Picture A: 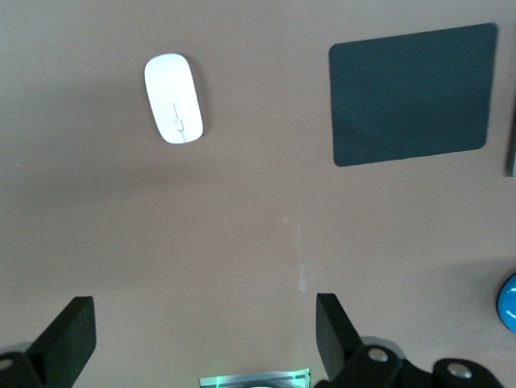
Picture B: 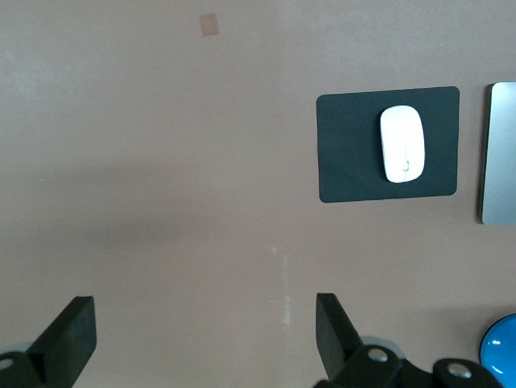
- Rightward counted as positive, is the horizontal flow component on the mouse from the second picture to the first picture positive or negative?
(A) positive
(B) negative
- (B) negative
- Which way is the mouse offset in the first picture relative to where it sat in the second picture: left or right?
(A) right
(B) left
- (B) left
